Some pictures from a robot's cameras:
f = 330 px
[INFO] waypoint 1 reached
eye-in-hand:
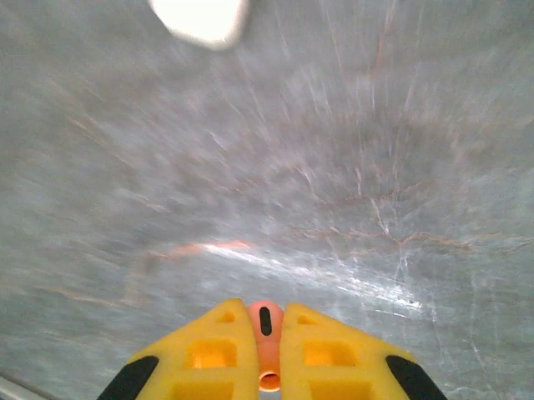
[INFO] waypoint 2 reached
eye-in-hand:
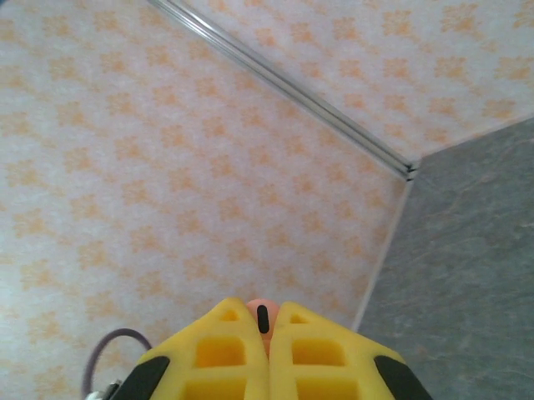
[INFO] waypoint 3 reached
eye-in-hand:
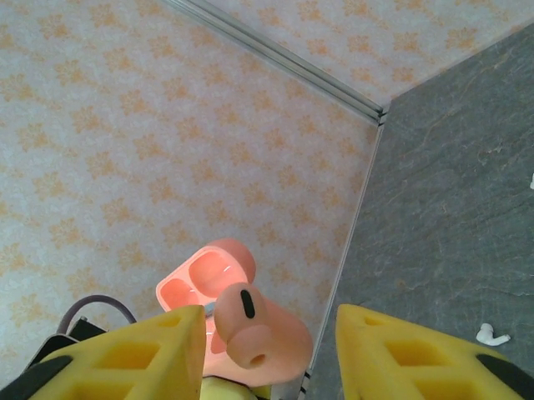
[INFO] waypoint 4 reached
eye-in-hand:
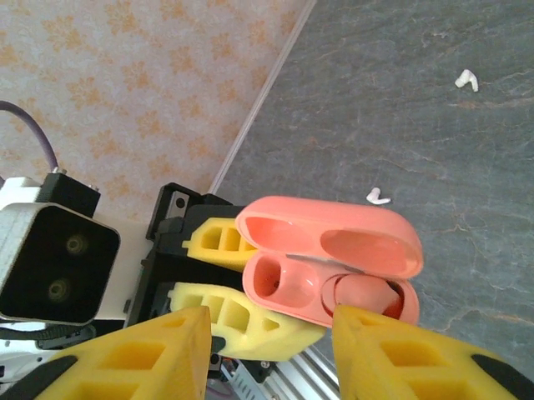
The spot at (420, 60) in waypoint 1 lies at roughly 140mm from the camera.
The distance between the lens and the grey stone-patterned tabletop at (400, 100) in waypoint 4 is 485mm.
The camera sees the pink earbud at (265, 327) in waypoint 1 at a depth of 79mm.
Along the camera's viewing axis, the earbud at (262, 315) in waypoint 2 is 82mm out.
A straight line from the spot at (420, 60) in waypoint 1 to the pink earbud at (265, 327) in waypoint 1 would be 128mm long.
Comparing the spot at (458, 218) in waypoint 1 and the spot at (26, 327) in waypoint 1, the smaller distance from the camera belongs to the spot at (458, 218) in waypoint 1.
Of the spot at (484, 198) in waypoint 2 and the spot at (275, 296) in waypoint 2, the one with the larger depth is the spot at (275, 296) in waypoint 2.
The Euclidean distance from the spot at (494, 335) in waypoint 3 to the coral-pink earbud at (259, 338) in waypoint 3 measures 396mm.
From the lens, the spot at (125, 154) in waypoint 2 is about 667mm away.
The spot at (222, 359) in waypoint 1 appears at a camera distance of 72mm.
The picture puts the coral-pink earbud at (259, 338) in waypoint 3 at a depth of 91mm.
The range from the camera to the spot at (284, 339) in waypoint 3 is 99mm.
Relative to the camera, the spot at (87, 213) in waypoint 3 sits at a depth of 617mm.
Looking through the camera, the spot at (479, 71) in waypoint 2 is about 548mm away.
